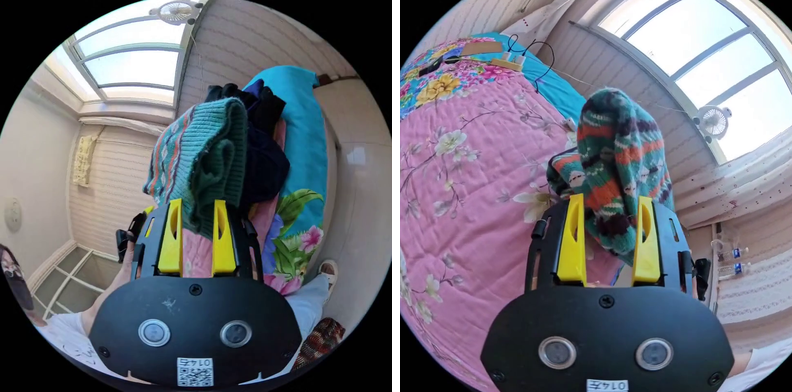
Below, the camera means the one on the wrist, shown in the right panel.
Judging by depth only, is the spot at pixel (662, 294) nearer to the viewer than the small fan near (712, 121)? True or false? True
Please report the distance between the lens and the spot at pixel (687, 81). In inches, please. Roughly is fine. 28
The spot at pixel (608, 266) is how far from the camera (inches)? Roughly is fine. 14
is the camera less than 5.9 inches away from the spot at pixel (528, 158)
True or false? False
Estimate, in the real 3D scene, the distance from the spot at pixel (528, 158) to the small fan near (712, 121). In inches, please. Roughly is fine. 47
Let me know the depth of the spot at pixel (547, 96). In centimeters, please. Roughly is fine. 48
